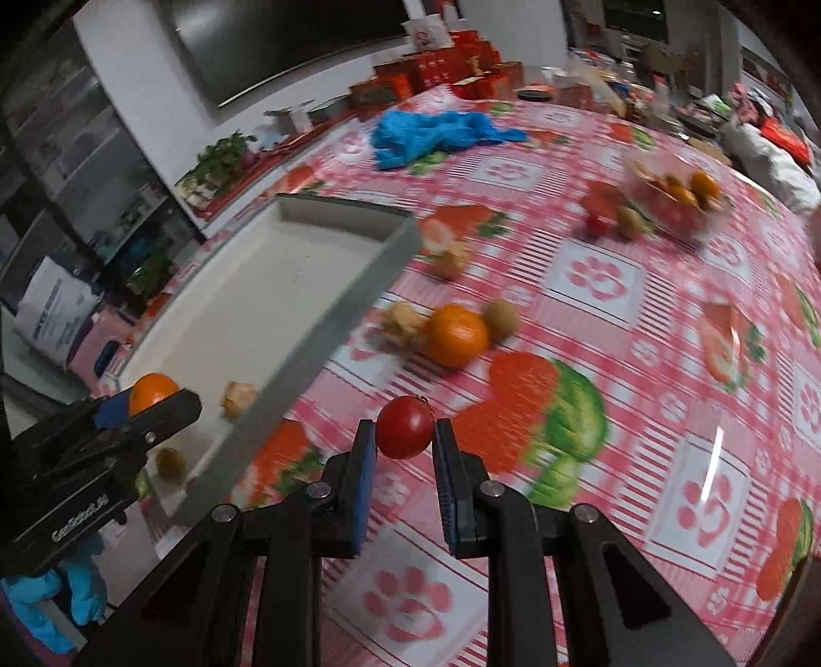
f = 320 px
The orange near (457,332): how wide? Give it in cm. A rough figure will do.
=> 3
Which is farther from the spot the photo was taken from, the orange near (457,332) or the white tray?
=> white tray
